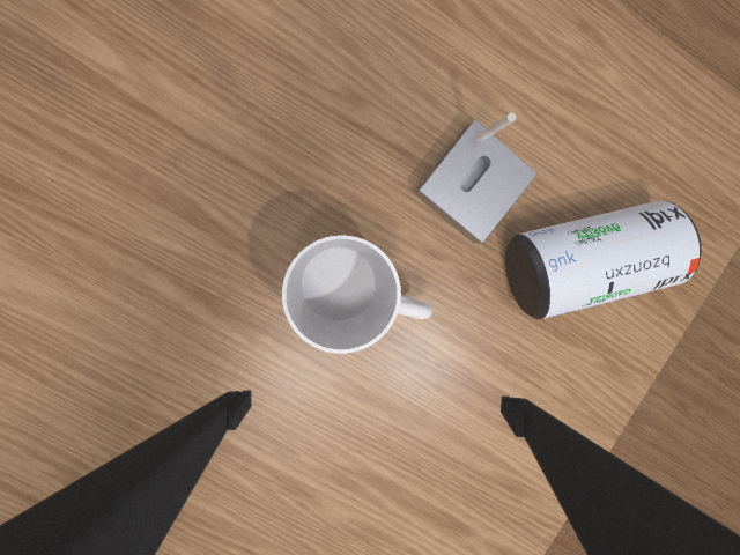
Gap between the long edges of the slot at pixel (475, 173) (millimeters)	10 mm
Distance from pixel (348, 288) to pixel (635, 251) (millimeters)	208 mm
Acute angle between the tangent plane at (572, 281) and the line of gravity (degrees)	82°
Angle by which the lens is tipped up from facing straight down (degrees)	7°
